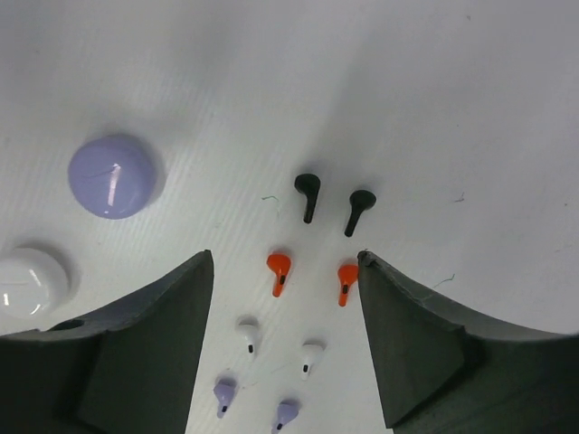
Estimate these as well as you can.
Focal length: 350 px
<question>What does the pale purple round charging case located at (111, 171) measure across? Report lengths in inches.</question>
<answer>2in</answer>
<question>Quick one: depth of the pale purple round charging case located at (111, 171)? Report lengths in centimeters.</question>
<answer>20cm</answer>
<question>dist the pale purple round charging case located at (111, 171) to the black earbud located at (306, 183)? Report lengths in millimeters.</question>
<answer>115mm</answer>
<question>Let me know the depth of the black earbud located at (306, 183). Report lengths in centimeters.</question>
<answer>22cm</answer>
